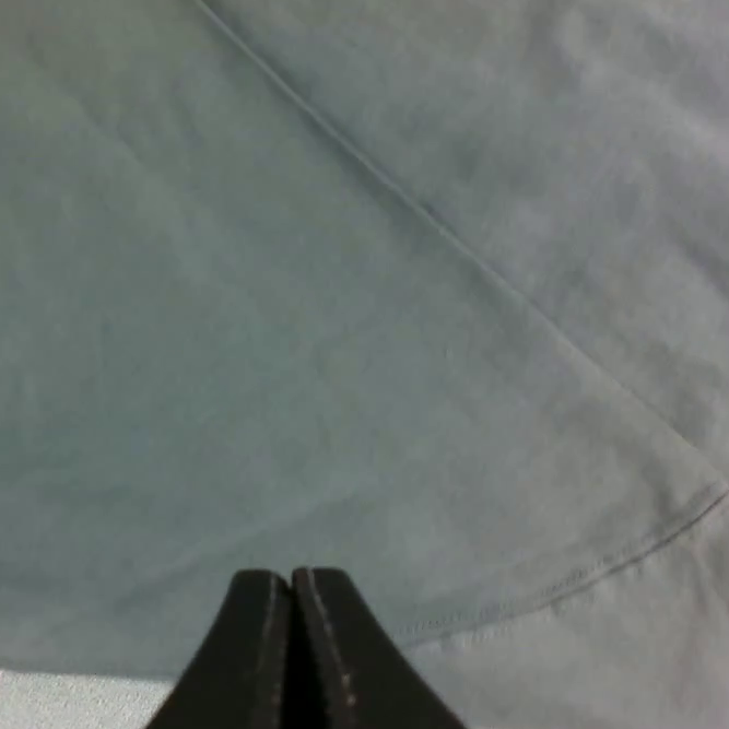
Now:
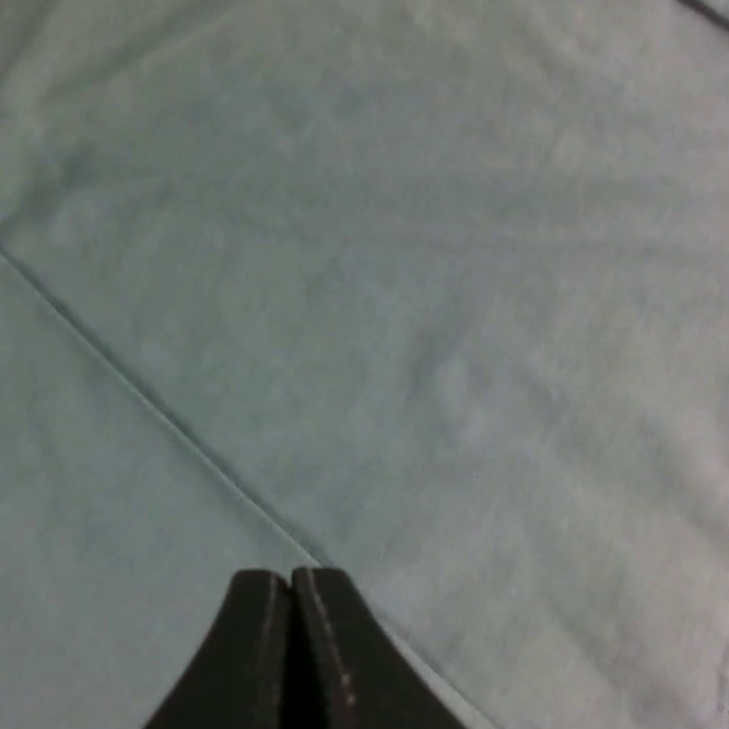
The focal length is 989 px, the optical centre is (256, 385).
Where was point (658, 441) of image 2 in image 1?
out of view
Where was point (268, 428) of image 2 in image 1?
[392, 83]
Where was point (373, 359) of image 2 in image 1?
[491, 13]
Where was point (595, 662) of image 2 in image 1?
[721, 287]
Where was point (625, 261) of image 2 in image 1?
out of view
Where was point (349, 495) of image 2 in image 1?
[473, 141]
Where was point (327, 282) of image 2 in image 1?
out of view
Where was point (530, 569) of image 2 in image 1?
[654, 202]
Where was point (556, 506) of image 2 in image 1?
[677, 142]
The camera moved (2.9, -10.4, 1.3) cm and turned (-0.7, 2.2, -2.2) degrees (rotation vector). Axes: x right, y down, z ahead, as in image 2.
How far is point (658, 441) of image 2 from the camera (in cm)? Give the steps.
Match in image 1: out of view, so can't triangulate
Estimated depth ≈ 28.2 cm
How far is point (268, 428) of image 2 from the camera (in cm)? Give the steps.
Match in image 1: (392, 83)
Lens distortion: small
Corrected for the turn = (392, 83) rotated by (0.7, -2.2, 2.2) degrees = (366, 76)
Parallax in y = 76 - 428 = -352 px
Pixels from centre = 76 - 385 = -309 px
Depth = (focal length * move down - pixels from centre * move ahead) / parallax = (989 * (-10.4) - (-309) * 1.3) / (-352) = (-10285.6 - (-401.7)) / (-352) = -9883.9 / (-352) = 28.1 cm
